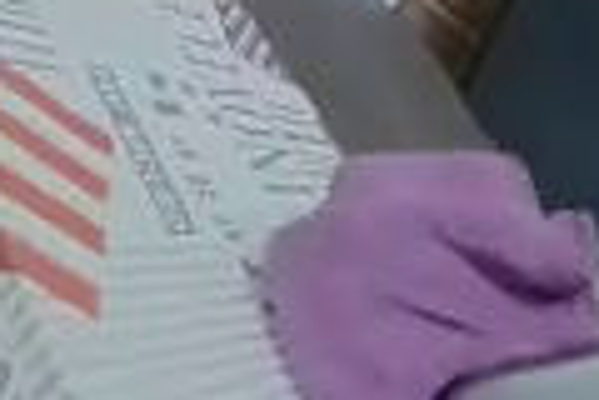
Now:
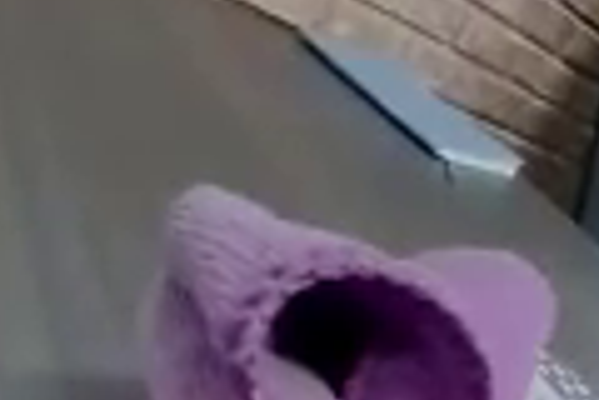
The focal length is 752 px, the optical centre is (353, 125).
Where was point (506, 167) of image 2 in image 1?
out of view
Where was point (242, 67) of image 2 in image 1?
out of view
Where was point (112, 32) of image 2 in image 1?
out of view
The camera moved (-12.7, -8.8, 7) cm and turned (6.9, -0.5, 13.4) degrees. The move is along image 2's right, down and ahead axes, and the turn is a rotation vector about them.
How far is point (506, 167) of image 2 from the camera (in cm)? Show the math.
Same point in image 1: out of view, so can't triangulate
Depth by eye ≈ 70.5 cm
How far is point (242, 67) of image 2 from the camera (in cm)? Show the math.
Same point in image 1: out of view, so can't triangulate
Depth by eye ≈ 53.9 cm
